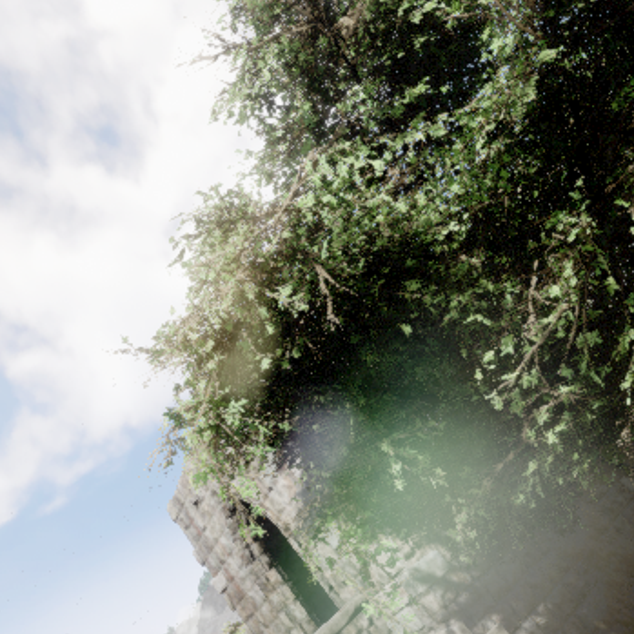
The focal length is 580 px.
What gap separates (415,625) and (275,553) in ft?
19.4

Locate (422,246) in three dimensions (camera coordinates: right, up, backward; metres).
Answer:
(0.87, 0.55, -5.17)

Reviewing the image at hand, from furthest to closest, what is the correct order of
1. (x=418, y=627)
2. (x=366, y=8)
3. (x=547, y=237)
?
(x=418, y=627)
(x=366, y=8)
(x=547, y=237)

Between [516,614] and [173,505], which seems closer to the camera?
[516,614]

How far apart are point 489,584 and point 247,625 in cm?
629

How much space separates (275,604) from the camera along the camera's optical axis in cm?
1088

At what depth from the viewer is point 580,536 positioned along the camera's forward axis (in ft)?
32.1

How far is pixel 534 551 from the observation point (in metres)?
9.19

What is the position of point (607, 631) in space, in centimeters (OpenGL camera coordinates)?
(441, -483, -855)

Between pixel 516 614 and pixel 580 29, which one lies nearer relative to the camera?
pixel 580 29

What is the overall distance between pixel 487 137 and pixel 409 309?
1.45 metres

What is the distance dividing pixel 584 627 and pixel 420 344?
6046 mm

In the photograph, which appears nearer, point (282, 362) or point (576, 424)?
point (282, 362)

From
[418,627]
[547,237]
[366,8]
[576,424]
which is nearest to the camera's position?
[547,237]

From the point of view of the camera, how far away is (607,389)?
200 inches

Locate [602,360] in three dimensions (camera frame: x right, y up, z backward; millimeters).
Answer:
(2498, -440, -5329)

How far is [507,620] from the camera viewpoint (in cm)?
805

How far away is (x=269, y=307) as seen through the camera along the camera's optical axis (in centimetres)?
470

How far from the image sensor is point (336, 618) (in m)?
8.40

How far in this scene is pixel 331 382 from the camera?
5.41 metres

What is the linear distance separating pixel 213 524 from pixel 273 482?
2.99 metres

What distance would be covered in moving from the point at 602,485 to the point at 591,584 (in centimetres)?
231

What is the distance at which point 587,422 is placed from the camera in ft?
15.2
